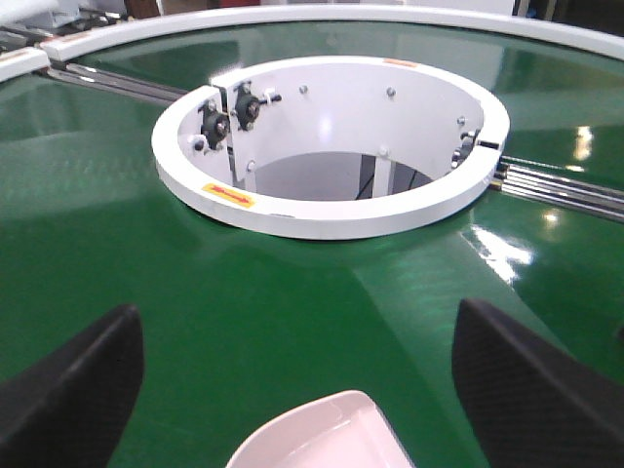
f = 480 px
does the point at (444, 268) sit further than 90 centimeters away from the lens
No.
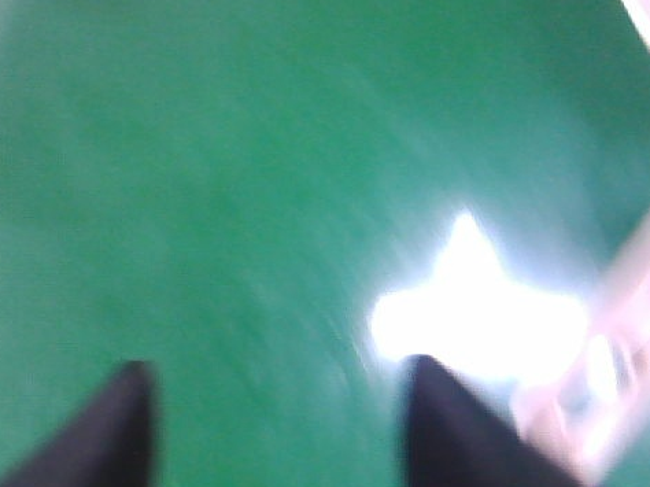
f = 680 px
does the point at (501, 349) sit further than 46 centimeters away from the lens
No.
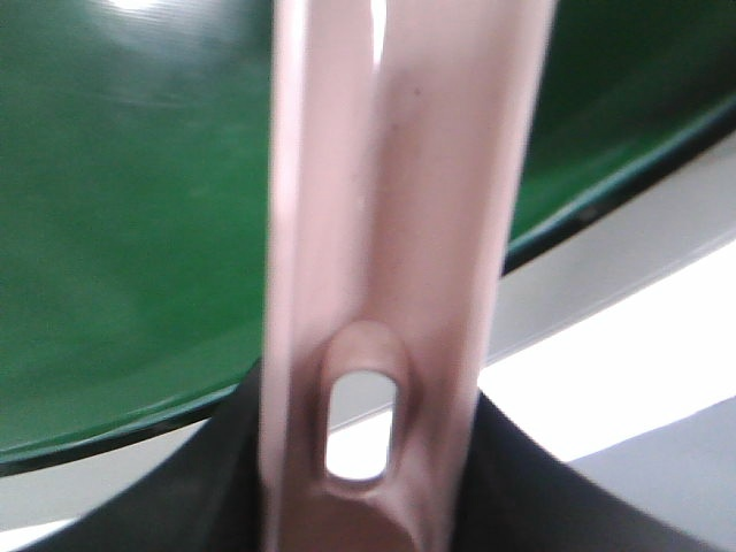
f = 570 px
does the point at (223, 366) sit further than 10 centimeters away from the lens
Yes.
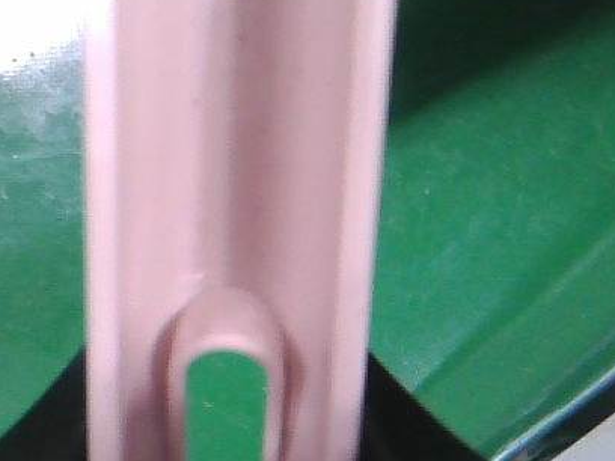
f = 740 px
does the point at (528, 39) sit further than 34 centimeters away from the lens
No.
